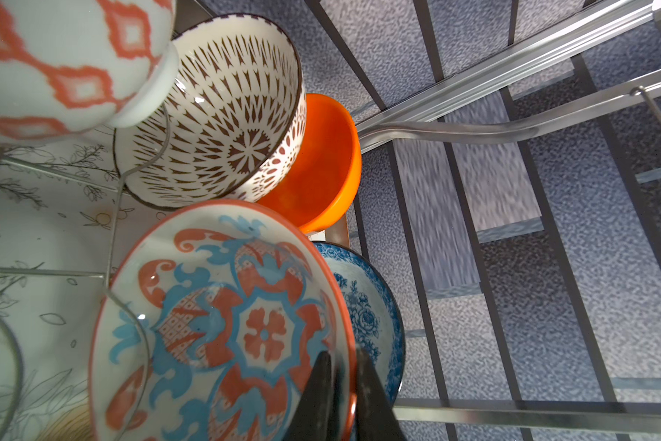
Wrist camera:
| left-right and up-down from the tool axis to the white lattice bowl located at column 59, row 65 | left by 2.9 in; up by 3.7 in |
| the blue-white floral bowl located at column 369, row 314 depth along approach from fingertips | 2.9 in |
| sideways offset of the blue-white floral bowl located at column 369, row 314 from fingertips | right by 0.8 in |
| hand lateral shift for the triangle-patterned bowl located at column 229, row 115 | left by 3.2 in |
| the red-and-blue medallion bowl located at column 220, row 325 left-right offset relative to the gripper | left by 2.5 in |
| fingertip approach distance the white lattice bowl located at column 59, row 65 | 0.4 in |
